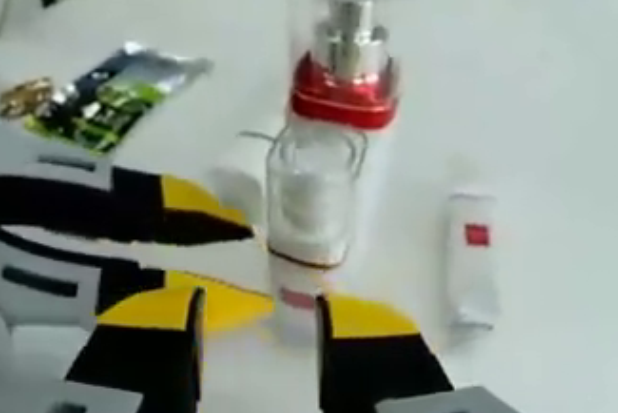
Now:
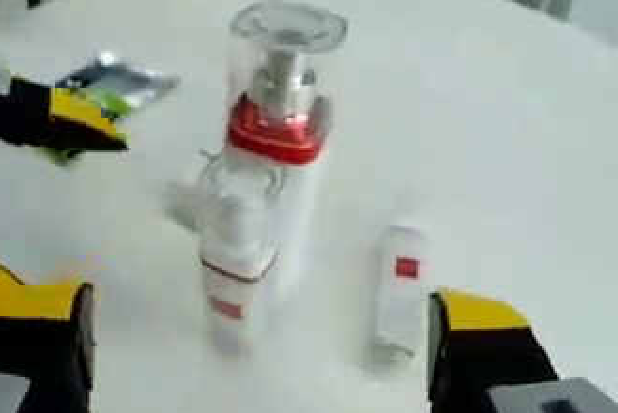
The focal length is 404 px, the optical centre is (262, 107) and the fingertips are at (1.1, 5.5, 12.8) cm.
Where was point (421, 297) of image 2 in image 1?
[495, 267]
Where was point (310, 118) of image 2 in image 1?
[382, 79]
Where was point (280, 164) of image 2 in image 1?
[356, 131]
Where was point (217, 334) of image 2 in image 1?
[290, 327]
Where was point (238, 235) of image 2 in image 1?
[313, 217]
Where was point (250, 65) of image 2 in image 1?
[311, 21]
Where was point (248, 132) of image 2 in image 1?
[315, 96]
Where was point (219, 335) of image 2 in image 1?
[289, 330]
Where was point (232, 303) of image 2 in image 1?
[306, 293]
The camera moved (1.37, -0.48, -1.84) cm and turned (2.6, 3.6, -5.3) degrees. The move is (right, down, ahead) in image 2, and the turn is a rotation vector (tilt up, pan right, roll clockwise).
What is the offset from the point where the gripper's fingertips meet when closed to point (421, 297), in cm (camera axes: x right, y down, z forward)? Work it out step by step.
Match in image 1: (495, 267)
Lens distortion: too large to triangulate
Depth by eye ≈ 19.5 cm
Right of the camera ≈ 8.8 cm
Down from the camera ≈ 10.6 cm
Offset = (right, down, depth) − fingertips = (8.8, 10.6, 19.5) − (1.1, 5.5, 12.8) = (7.7, 5.1, 6.7) cm
Would the fingertips close on that exact spot? no
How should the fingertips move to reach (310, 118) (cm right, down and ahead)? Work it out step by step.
Match in image 1: (382, 79)
Lens distortion: small
With the camera's turn undone = (382, 79) rotated by (-2.6, -3.6, 5.3) degrees = (356, 107)
Shift in x = 356 − 310 = 46 px
Pixels from centre = 356 − 262 = 94 px
Depth = (focal length × move right − pixels from centre × move ahead) ÷ shift = (404 × 1.37 − 94 × (-1.84)) ÷ 46 = (553.48 − (-172.96)) ÷ 46 = 726.44 ÷ 46 = 15.8 cm
Right of the camera = (x − centre x) × depth ÷ focal length = (310 − 262) × 15.8 ÷ 404 = 1.9 cm
Down from the camera = (y − centre y) × depth ÷ focal length = (118 − 107) × 15.8 ÷ 404 = 0.4 cm
Offset = (right, down, depth) − fingertips = (1.9, 0.4, 15.8) − (1.1, 5.5, 12.8) = (0.8, -5.1, 3.0) cm
Would the fingertips close on that exact spot? no
